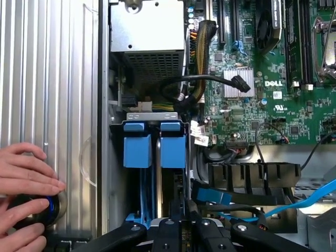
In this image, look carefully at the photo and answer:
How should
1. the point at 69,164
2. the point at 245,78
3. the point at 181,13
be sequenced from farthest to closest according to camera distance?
1. the point at 69,164
2. the point at 245,78
3. the point at 181,13

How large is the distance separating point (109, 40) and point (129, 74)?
0.041 metres

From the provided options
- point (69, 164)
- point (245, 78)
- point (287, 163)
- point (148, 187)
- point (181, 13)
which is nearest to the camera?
point (181, 13)

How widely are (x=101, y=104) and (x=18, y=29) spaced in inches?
13.01

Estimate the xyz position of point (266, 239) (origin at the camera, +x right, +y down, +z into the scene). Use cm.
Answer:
(4.3, 4.8, 8.8)

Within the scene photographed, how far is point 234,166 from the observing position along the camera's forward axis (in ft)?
0.783

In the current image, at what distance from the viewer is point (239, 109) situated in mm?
317

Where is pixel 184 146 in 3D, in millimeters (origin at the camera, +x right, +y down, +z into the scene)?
(15, 15, 179)

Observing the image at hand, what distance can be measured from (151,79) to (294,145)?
0.248m

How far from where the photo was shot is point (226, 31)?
1.060 ft

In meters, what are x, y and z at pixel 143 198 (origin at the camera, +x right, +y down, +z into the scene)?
(-0.023, 0.069, 0.201)

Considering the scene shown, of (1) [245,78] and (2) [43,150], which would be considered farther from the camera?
(2) [43,150]

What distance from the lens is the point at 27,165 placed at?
0.983ft

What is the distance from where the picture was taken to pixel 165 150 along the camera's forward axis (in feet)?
0.586

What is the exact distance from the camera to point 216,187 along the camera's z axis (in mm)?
237

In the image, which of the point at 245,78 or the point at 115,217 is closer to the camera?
the point at 115,217

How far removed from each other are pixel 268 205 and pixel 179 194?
0.072m

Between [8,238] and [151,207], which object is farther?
[8,238]

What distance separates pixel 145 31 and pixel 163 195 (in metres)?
0.144

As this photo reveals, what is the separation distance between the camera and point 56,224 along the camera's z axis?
34.0 cm

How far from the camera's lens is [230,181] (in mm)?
238

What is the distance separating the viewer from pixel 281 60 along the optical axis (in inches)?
12.60

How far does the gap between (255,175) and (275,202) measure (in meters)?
0.069
